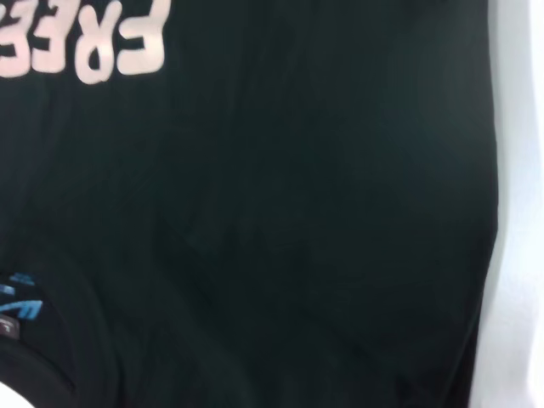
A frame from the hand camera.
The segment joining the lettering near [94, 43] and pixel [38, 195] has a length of 10 centimeters.
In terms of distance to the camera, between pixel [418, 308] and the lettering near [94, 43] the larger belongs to the lettering near [94, 43].
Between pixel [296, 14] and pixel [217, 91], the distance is 5 centimeters.
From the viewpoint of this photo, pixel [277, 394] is 22 centimeters away.
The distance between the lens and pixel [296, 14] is 24 centimeters.
